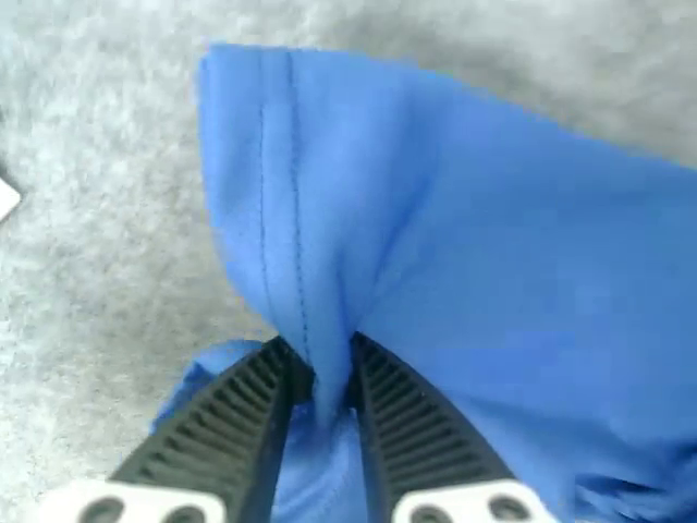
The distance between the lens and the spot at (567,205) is 0.161 meters.
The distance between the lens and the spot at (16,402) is 0.213 meters.
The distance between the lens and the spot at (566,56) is 0.162 meters.
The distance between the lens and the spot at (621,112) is 0.165 meters.
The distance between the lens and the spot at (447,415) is 0.098 meters.
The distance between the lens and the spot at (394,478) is 0.083 meters.
